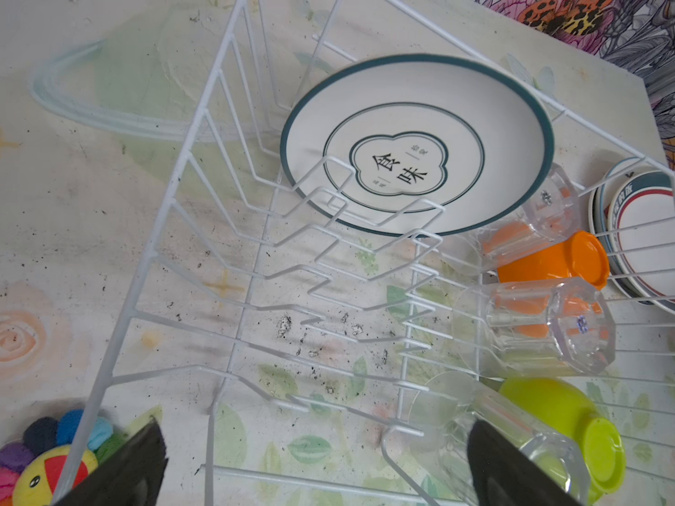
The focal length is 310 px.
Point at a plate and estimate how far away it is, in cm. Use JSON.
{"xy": [441, 131], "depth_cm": 19.6}
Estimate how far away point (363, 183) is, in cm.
25.4
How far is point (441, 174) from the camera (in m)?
0.23
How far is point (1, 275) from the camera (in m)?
0.21
